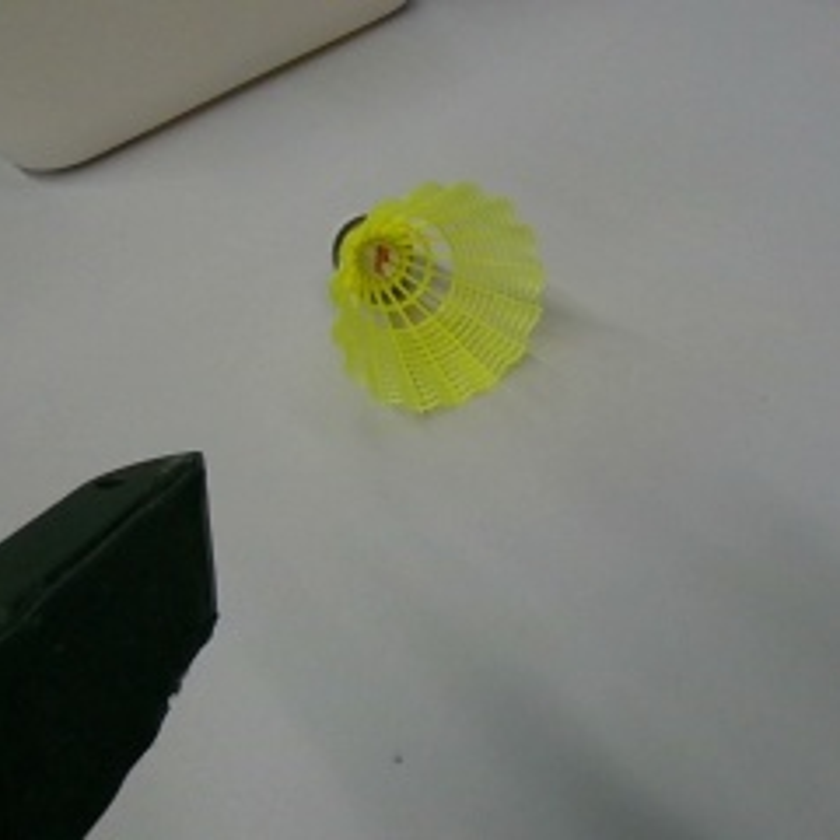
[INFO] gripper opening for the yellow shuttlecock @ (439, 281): 6.1 cm
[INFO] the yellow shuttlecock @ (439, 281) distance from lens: 24.7 cm
